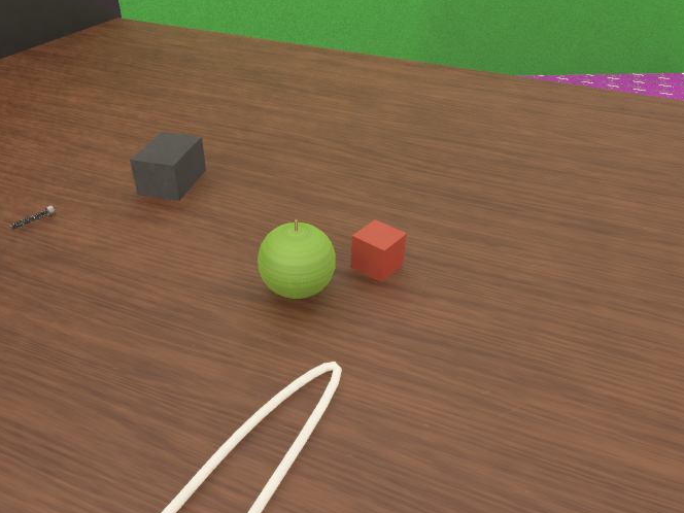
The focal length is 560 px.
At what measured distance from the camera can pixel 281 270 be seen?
46.2cm

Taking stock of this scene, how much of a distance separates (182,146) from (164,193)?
0.190 feet

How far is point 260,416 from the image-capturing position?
0.39 metres

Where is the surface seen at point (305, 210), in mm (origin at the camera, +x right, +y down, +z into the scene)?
(-40, -50, 619)

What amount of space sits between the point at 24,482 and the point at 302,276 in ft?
0.79

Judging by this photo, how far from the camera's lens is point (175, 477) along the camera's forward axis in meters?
0.36

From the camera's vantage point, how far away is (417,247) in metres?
0.57

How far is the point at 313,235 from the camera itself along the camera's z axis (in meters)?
0.47

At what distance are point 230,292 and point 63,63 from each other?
72.0 cm

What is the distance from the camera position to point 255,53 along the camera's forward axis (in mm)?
1059

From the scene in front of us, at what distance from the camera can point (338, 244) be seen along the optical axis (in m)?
0.57

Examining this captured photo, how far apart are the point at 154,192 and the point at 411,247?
11.55 inches

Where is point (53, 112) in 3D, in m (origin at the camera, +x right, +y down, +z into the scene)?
(-0.420, -0.209, 0.810)

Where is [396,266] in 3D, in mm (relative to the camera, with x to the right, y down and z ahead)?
(51, 9, 535)

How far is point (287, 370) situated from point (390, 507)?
0.13 metres

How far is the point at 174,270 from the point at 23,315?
0.13 metres

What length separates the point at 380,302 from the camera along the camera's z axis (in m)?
0.50

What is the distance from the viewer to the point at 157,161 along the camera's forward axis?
0.61 metres
